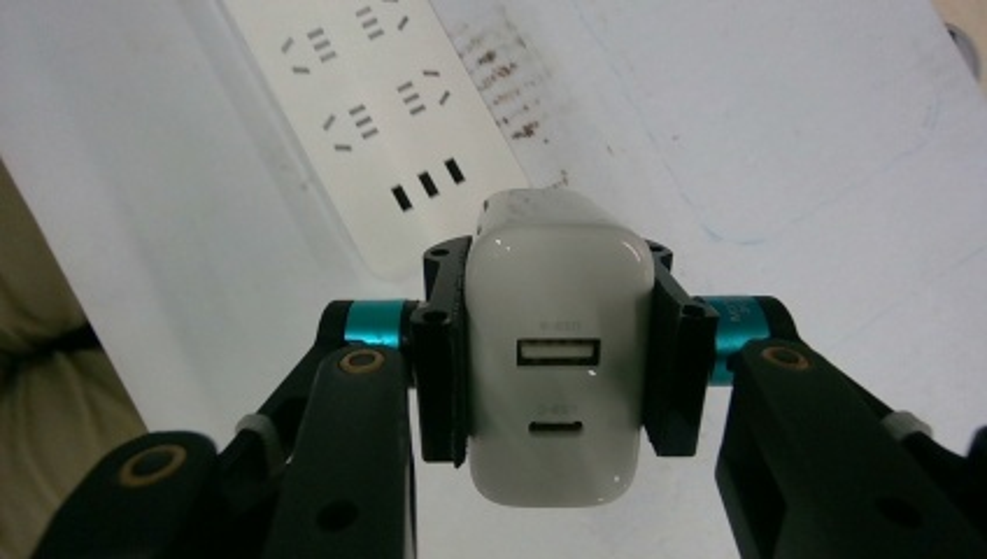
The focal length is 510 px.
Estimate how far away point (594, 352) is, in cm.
8.8
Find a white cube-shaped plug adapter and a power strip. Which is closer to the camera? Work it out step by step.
White cube-shaped plug adapter: at (559, 269), depth ~ 8.5 cm
Power strip: at (389, 119), depth ~ 23.8 cm
Depths: 8.5 < 23.8
Closer to the camera: white cube-shaped plug adapter
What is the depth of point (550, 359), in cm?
8.8
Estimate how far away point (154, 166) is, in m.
0.253
